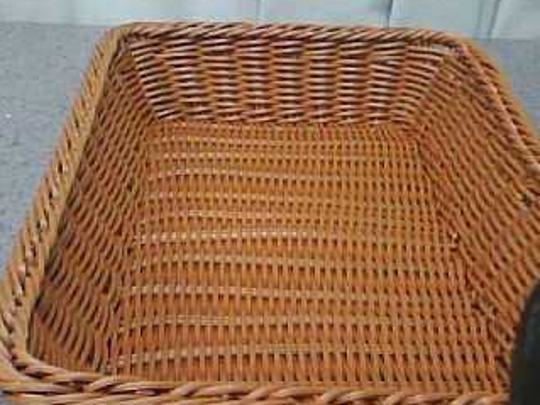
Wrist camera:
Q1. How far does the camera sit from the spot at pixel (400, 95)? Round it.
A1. About 55 cm from the camera.

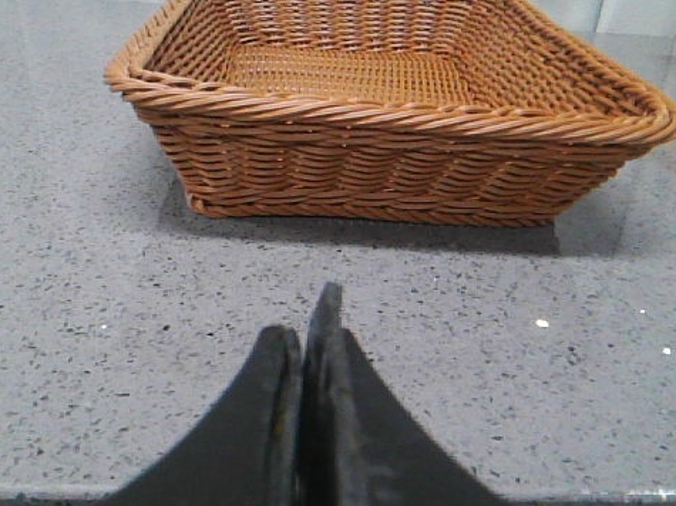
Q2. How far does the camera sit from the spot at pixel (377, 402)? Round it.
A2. About 8 cm from the camera.

